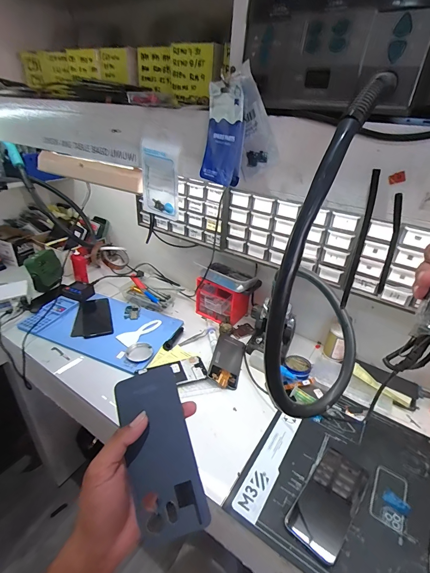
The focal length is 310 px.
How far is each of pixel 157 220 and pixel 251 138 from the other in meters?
0.48

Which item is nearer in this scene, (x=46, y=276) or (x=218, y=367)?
(x=218, y=367)

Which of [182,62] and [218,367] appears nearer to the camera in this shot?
[182,62]

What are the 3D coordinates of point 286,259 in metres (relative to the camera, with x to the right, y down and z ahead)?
(0.064, -0.024, 0.271)

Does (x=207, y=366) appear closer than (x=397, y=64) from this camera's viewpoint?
No

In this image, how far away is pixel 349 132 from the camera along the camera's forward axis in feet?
0.84

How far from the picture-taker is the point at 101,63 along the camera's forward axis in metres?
0.64

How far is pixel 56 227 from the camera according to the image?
1.07 metres

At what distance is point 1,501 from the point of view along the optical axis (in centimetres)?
107.0

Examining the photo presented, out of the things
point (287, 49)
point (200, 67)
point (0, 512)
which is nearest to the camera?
point (287, 49)

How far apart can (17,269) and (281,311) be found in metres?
0.99

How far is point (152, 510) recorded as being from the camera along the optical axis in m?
0.31

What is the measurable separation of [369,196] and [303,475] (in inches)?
18.13

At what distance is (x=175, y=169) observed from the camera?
486 millimetres

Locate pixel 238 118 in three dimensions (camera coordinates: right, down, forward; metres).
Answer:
(0.029, -0.204, 0.372)

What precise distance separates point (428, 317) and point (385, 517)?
0.40 m

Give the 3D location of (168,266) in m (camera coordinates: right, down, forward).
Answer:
(-0.168, -0.073, 1.108)

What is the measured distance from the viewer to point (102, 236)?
109.4 cm

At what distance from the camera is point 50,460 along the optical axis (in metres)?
1.03

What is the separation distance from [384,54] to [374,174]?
11.0 cm

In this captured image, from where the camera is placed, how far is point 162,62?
0.58 meters

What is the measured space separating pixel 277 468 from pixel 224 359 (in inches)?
14.62

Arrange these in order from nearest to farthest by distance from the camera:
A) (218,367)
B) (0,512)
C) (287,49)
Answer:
(287,49) → (218,367) → (0,512)
